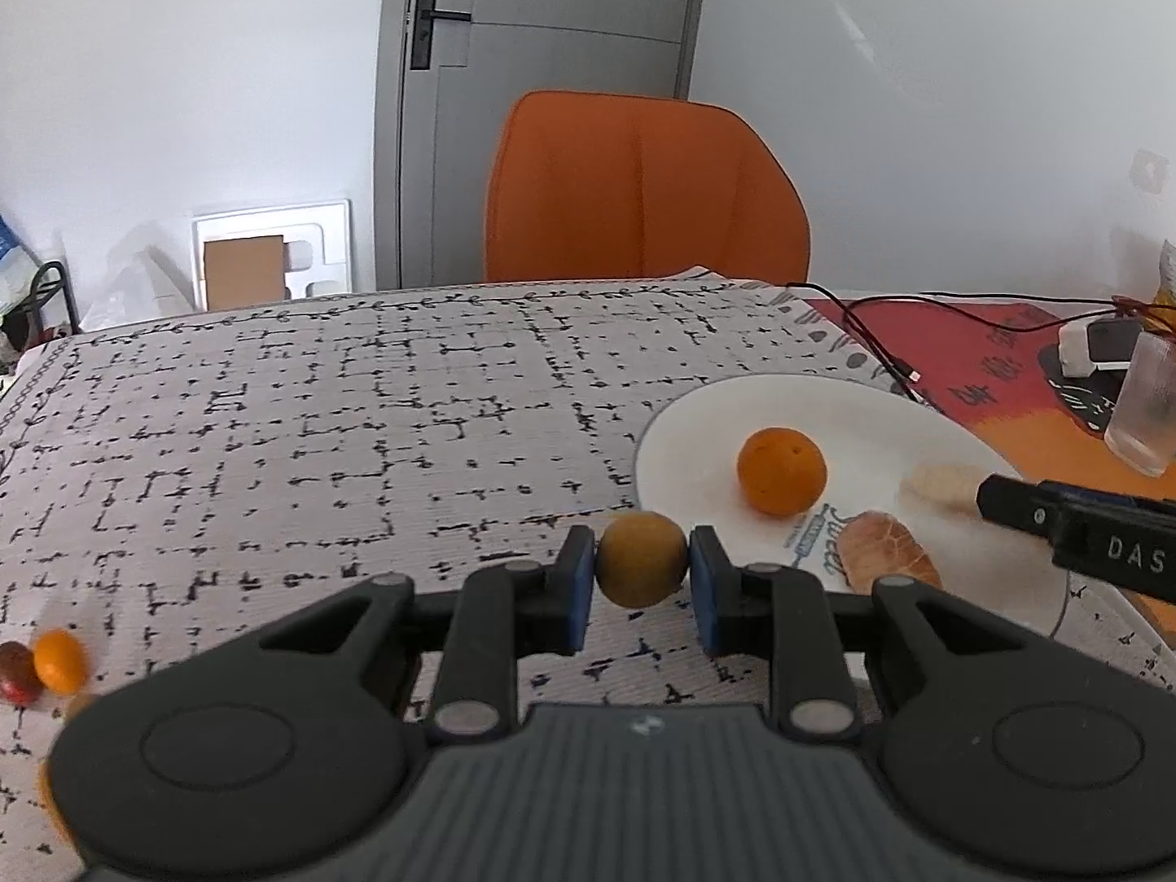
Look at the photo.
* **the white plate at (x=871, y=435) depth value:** 13 in
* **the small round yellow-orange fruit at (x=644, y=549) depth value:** 5 in
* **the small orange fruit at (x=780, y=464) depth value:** 11 in
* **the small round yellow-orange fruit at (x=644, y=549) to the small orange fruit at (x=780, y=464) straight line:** 6 in
